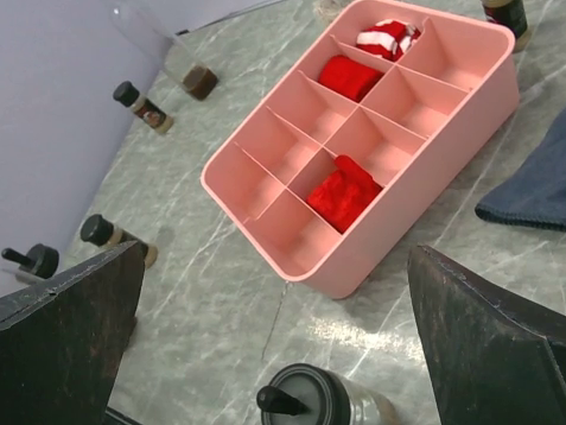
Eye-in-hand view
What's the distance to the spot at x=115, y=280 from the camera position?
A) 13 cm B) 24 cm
A
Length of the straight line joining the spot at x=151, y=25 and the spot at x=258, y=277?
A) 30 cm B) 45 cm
B
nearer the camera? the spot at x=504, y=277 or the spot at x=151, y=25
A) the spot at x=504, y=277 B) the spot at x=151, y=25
A
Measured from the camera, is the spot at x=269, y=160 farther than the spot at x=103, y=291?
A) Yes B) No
A
